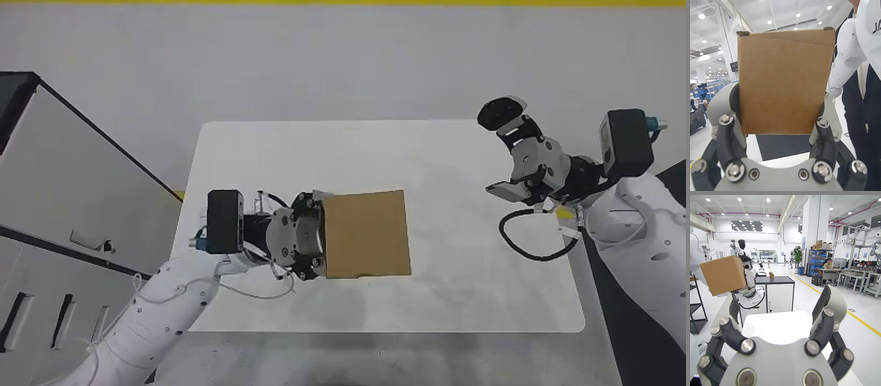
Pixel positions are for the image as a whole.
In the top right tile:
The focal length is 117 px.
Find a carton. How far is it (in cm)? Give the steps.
Position in the image: (784, 80)
Opposite edges: (786, 31), (788, 134)
Apparent size = sqrt((788 - 786)**2 + (134 - 31)**2) = 103 px
Real size ~ 9.0 cm
Depth = focal length * real size / apparent size = 117 * 9.0 / 103 = 10.2 cm
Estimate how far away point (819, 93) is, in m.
0.105
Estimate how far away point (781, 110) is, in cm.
10.5
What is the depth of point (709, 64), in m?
6.236
